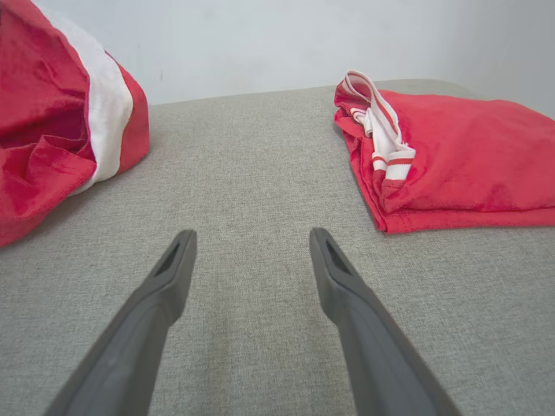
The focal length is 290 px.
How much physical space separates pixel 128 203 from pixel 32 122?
107mm

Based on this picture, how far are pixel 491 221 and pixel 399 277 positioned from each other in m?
0.079

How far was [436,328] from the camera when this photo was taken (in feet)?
0.482

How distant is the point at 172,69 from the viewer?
563 mm

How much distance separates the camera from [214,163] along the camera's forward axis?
0.253 meters

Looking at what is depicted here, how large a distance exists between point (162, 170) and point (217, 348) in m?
0.166

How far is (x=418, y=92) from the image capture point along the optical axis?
1.332 feet

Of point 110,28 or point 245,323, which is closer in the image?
point 245,323

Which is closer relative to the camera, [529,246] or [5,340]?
[5,340]

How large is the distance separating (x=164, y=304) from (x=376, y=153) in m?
0.189

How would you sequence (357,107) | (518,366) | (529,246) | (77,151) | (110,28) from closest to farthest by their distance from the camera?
(518,366) < (529,246) < (77,151) < (357,107) < (110,28)

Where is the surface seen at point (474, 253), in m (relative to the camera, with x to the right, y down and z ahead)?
(0.124, 0.028, 0.178)

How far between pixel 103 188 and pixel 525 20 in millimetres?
814

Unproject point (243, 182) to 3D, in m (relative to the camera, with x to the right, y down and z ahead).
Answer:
(-0.028, -0.021, 0.230)

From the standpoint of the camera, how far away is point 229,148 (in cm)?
27.3

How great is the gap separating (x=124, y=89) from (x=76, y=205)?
0.101 metres

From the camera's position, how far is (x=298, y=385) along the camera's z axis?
5.06 inches

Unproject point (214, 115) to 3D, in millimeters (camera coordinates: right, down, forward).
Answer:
(-75, -110, 341)

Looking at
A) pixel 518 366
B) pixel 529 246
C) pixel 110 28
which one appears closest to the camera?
pixel 518 366

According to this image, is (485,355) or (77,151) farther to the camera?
(77,151)

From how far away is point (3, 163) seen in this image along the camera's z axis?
0.610ft

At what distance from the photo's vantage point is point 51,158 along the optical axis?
0.664 feet

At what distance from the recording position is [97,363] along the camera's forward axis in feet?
0.176
